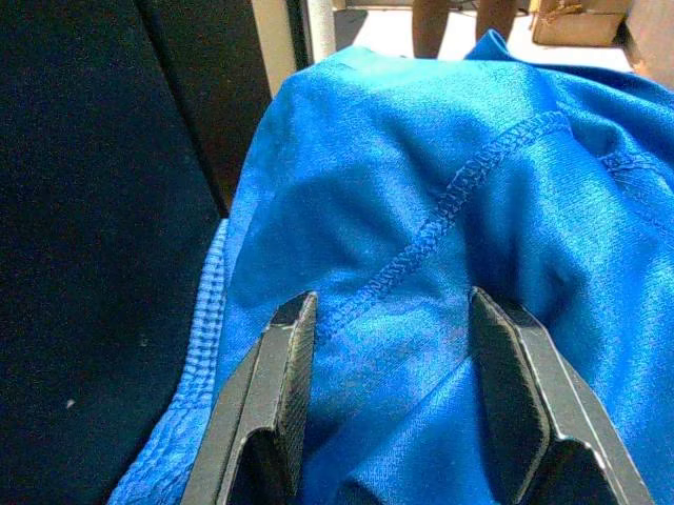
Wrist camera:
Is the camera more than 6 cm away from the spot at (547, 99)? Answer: yes
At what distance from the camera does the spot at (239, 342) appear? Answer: 12.5 cm
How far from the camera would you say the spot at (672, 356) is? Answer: 8.2 cm
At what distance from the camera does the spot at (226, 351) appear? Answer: 12.6 cm
